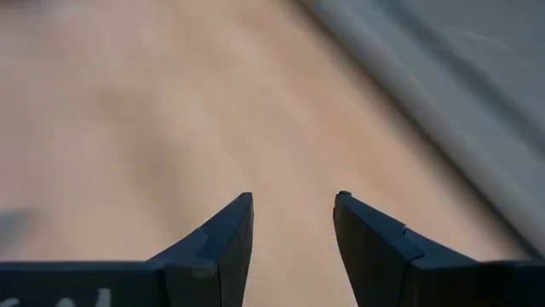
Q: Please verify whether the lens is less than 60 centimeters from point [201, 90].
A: yep
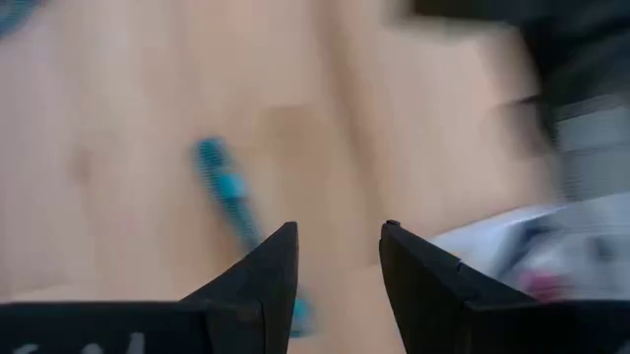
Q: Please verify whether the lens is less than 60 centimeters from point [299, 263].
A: yep
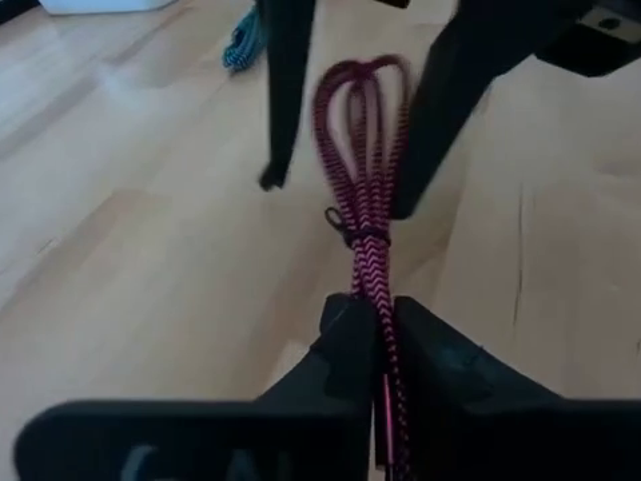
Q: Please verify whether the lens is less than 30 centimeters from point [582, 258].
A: yep
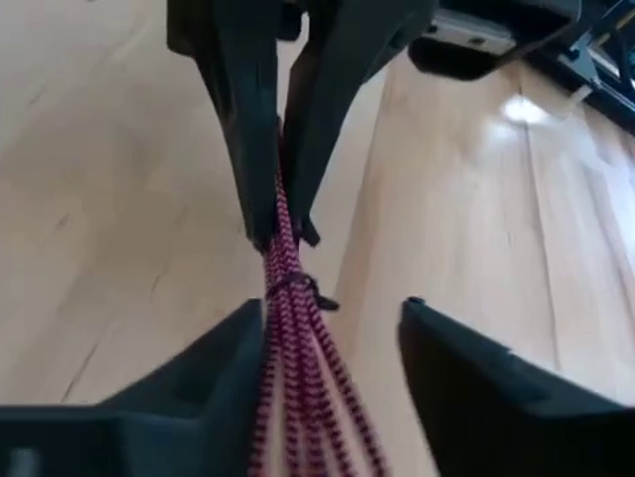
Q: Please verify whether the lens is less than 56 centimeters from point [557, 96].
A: yep
